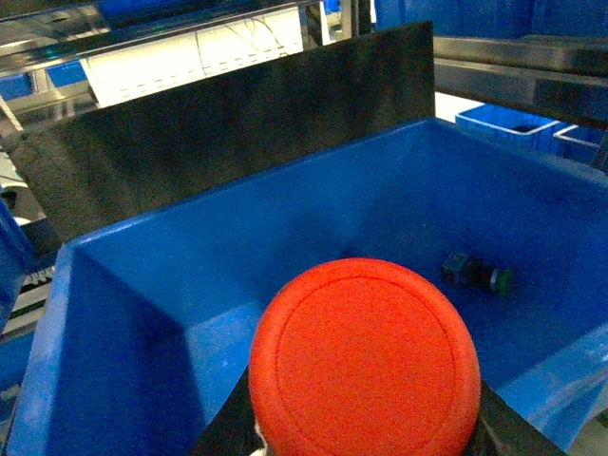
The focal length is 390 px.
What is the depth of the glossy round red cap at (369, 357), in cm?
6.9
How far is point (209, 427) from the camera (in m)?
0.065
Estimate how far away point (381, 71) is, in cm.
45.3
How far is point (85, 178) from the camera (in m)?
0.371
